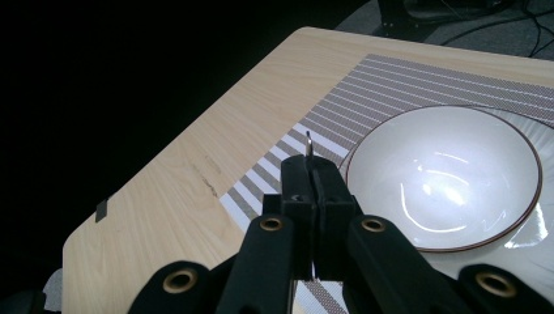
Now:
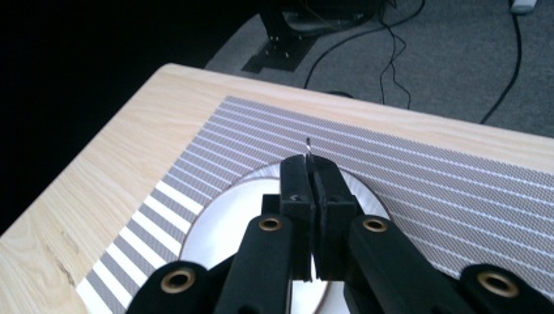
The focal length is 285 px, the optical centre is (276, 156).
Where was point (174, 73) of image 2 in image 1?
[311, 35]
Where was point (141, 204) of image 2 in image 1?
[278, 141]
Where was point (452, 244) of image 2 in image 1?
out of view
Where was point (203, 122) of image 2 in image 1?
[342, 76]
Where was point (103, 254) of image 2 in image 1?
[243, 177]
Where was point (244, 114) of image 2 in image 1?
[388, 70]
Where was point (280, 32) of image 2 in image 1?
[395, 18]
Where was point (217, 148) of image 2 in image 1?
[357, 99]
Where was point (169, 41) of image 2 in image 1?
[287, 18]
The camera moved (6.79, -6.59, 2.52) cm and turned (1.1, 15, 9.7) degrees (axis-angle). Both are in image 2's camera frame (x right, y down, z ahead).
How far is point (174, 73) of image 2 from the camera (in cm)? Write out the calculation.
In image 1: (311, 35)
Lens distortion: small
Without the rotation = (311, 35) rotated by (-1.1, -15, -9.7) degrees = (216, 42)
Shift in x = 216 - 174 = 42 px
Pixels from centre = 216 - 276 = -60 px
Depth = (focal length * move right - pixels from centre * move ahead) / shift = (285 * 6.79 - (-60) * 2.52) / 42 = (1935.15 - (-151.2)) / 42 = 2086.35 / 42 = 49.7 cm
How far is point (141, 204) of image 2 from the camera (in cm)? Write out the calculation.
In image 1: (278, 141)
Lens distortion: small
Without the rotation = (278, 141) rotated by (-1.1, -15, -9.7) degrees = (200, 152)
Shift in x = 200 - 141 = 59 px
Pixels from centre = 200 - 276 = -76 px
Depth = (focal length * move right - pixels from centre * move ahead) / shift = (285 * 6.79 - (-76) * 2.52) / 59 = (1935.15 - (-191.52)) / 59 = 2126.67 / 59 = 36.0 cm
